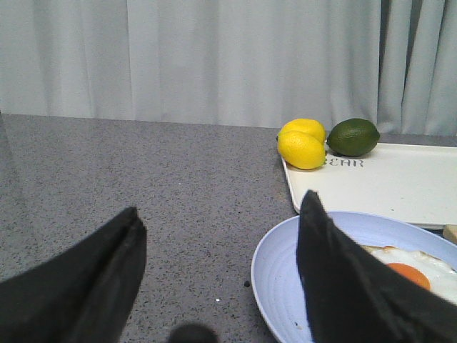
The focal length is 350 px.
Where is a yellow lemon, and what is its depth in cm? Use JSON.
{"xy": [298, 148], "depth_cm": 54.3}
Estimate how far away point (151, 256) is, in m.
0.37
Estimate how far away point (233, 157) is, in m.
0.61
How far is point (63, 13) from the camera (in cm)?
67.5
